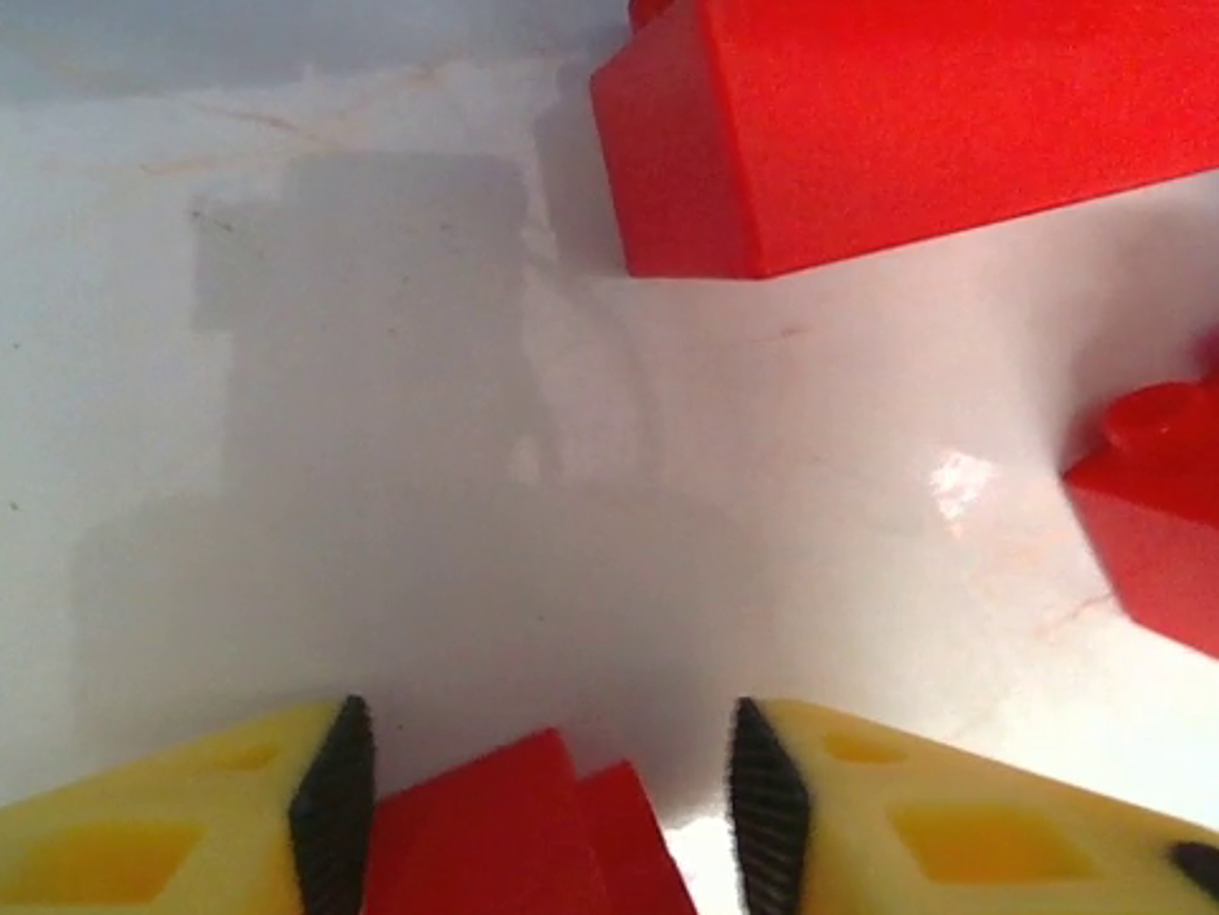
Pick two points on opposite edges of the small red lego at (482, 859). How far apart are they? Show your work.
Real size: about 2.5 cm
Edges: (371, 859), (672, 859)
Apparent size = 672 - 371 = 301 px
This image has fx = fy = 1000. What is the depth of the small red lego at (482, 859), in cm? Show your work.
Distance = focal length * real size / apparent size = 1000 * 2.5 / 301 = 8.3 cm
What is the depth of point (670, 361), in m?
0.096
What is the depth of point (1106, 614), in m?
0.108
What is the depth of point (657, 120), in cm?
7.5
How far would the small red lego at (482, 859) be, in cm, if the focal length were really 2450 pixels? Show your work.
Distance = focal length * real size / apparent size = 2450 * 2.5 / 301 = 20.3 cm
